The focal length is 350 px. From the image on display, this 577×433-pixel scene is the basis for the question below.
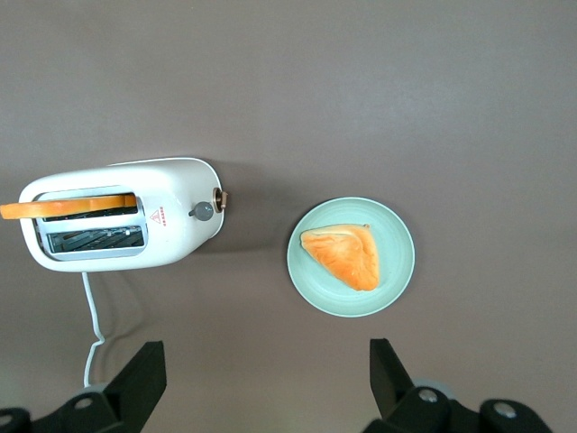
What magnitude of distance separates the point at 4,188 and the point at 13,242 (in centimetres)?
9.8

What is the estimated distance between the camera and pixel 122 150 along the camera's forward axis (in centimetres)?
56.8

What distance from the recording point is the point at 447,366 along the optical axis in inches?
23.30

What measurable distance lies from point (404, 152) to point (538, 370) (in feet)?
1.426

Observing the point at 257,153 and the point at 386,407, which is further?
the point at 257,153

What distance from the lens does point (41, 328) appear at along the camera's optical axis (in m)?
0.652

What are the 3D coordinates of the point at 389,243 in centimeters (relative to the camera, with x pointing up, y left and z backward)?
(-4.1, -15.5, -55.2)

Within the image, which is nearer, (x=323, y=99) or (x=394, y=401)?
(x=394, y=401)

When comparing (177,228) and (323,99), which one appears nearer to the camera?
(177,228)

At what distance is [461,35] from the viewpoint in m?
0.491

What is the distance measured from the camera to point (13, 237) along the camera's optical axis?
0.619 meters

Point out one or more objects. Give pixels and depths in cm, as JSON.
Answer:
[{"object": "pastry", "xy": [343, 254], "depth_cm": 52.2}, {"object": "green plate", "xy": [391, 270], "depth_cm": 56.0}, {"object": "cream-white toaster", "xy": [121, 211], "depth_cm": 43.1}]

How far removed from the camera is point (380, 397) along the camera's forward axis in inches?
4.84

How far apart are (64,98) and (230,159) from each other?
0.291 metres

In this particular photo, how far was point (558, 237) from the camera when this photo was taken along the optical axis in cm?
53.3

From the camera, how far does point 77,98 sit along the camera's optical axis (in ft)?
1.834

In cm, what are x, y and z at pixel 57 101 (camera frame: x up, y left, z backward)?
(19.0, 38.5, -56.3)

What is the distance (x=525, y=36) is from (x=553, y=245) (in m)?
0.314
